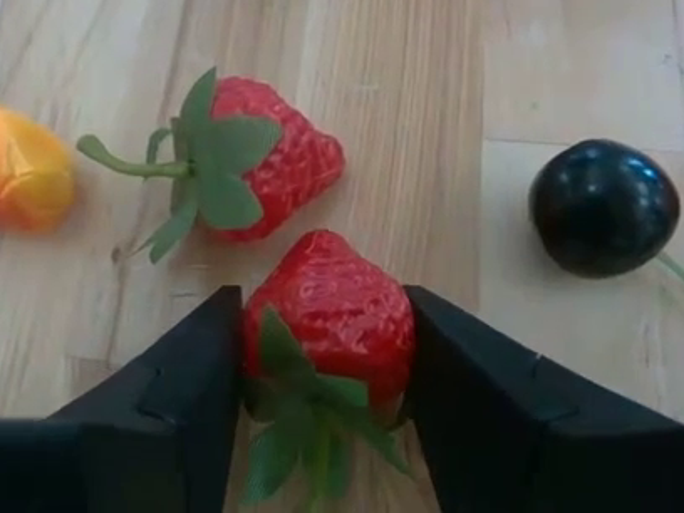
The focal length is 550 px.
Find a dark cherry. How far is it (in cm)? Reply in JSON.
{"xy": [604, 207], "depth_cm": 9.3}
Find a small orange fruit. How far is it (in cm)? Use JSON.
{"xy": [0, 163], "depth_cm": 10.6}
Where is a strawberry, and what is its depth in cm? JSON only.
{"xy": [326, 321], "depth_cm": 8.4}
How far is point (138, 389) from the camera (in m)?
0.06
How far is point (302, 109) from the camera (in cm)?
12.9
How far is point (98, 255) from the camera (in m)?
0.12
